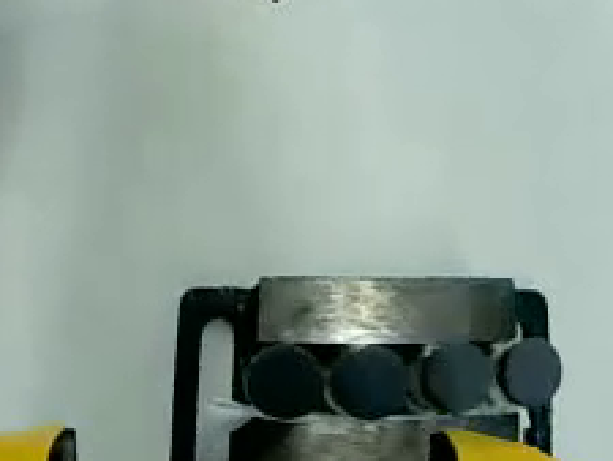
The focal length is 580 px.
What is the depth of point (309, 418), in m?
0.149
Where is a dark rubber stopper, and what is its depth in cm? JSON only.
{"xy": [529, 372], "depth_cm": 13.2}
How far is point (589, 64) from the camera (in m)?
0.240
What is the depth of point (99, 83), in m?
0.248
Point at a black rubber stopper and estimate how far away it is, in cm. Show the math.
Location: (281, 377)
Edges: (243, 381), (322, 381)
Size in pixels = 322 - 243 = 79 px
Real size: about 2.0 cm
Depth = focal length * real size / size in pixels = 580 * 2.0 / 79 = 14.7 cm
